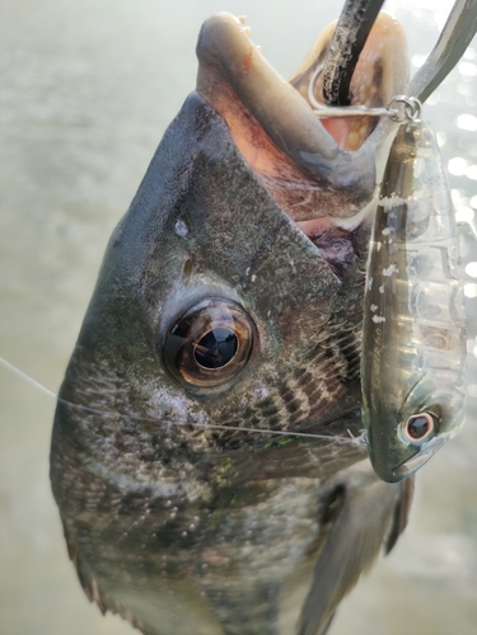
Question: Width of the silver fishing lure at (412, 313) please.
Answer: 0.7 in

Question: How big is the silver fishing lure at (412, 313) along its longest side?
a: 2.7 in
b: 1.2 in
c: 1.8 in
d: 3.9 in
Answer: a: 2.7 in

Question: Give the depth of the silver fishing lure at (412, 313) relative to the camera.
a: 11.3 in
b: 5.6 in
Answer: b: 5.6 in

